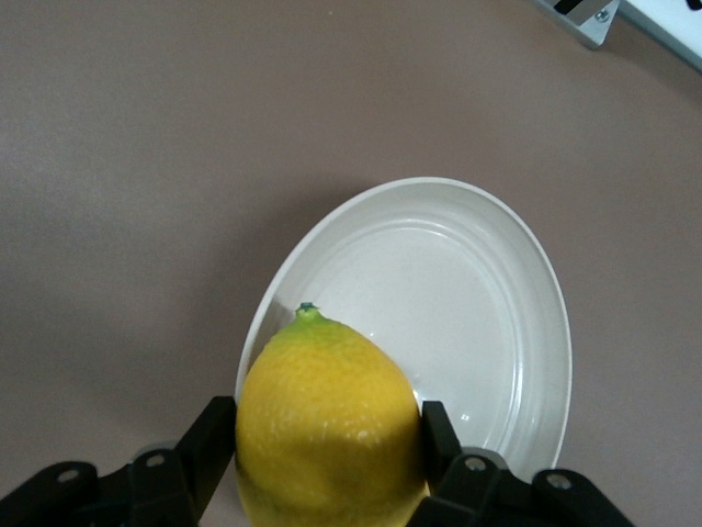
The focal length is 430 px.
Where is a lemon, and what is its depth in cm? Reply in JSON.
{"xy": [330, 423], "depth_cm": 12.7}
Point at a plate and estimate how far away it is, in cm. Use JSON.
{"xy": [471, 284], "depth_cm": 23.1}
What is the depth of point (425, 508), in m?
0.087
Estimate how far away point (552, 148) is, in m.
0.276
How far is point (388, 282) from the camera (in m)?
0.218
